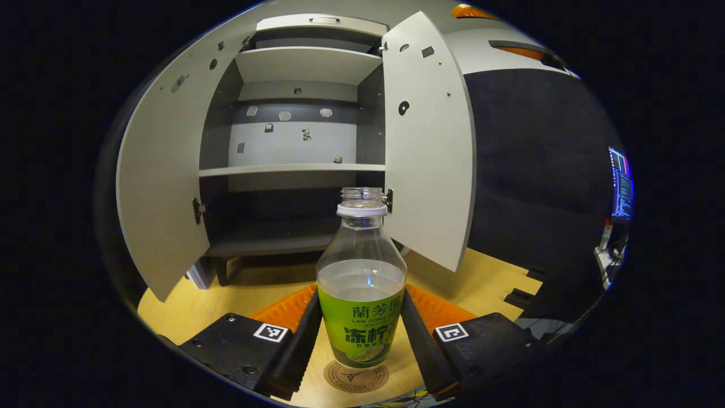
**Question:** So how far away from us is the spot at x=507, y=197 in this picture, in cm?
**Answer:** About 86.3 centimeters.

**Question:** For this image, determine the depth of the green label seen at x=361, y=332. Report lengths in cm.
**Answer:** About 9.4 centimeters.

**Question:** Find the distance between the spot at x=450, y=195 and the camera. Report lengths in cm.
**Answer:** About 26.7 centimeters.

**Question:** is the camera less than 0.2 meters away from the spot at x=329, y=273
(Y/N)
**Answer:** Y.

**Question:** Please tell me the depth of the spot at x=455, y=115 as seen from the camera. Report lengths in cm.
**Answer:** About 22.7 centimeters.

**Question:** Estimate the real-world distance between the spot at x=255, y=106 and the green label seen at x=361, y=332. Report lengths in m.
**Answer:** About 0.779 meters.

